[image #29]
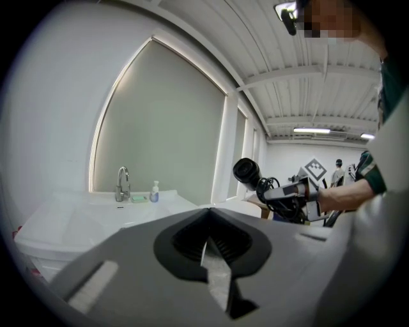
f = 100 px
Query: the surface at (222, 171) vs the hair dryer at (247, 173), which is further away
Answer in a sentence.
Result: The more distant is the surface at (222, 171).
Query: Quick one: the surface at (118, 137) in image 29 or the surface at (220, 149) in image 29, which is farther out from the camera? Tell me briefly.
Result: The surface at (220, 149) in image 29, I'd say.
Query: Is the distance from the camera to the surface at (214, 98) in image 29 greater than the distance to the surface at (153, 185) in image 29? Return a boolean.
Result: true
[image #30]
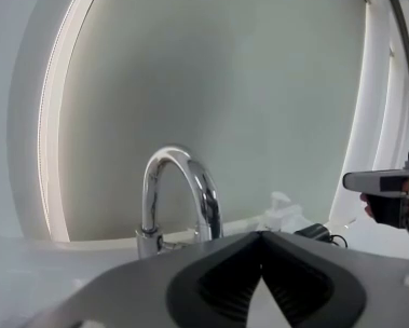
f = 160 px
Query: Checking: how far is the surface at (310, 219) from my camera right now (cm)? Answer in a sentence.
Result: The surface at (310, 219) sits about 89.2 cm away.
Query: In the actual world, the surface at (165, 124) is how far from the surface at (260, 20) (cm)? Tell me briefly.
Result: Roughly 48.4 cm.
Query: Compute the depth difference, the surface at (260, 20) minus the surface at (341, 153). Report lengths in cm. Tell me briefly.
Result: Approximately -45.2 cm.
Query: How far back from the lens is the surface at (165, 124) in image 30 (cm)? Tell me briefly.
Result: 43.1 cm or so.
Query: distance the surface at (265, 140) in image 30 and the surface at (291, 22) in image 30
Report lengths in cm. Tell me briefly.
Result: Approximately 52.5 cm.
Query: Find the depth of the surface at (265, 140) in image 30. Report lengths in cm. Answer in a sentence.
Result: It's 57.3 cm away.
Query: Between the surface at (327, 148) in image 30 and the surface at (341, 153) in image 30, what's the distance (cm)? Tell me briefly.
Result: ~26.0 cm
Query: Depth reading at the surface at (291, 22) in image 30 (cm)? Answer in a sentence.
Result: The camera is 46.4 cm from the surface at (291, 22) in image 30.
